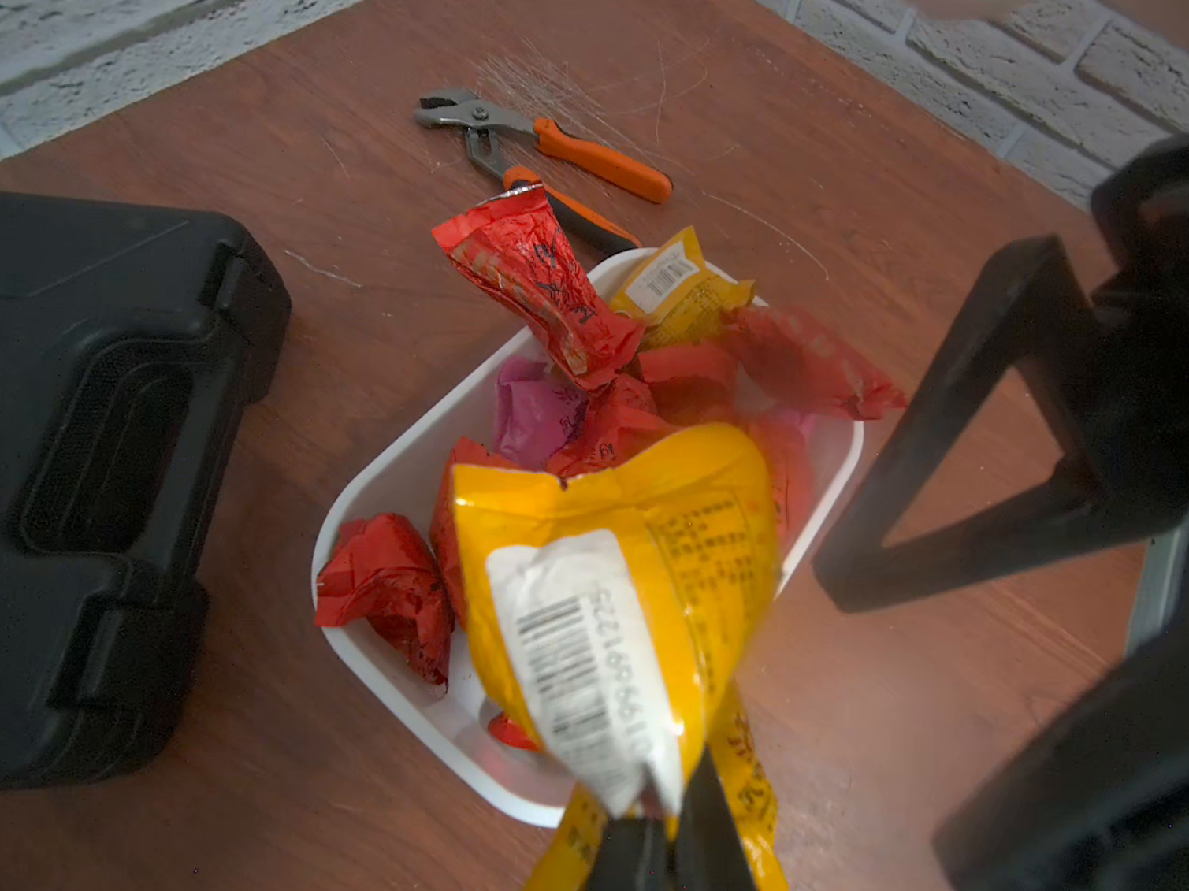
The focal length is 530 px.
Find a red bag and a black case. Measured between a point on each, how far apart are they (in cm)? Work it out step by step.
Red bag: pixel (506, 243), depth ~ 23.7 cm
Black case: pixel (107, 316), depth ~ 22.6 cm
Difference across the image ~ 17.1 cm
Depth difference = 23.7 - 22.6 = 1.1 cm
Straight-line distance = sqrt(difference across the image**2 + depth difference**2) = sqrt(17.1**2 + 1.1**2) = 17.1 cm
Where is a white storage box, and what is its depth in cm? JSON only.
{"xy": [537, 799], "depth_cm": 18.8}
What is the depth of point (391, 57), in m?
0.42
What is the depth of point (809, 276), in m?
0.39
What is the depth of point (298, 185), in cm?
35.5
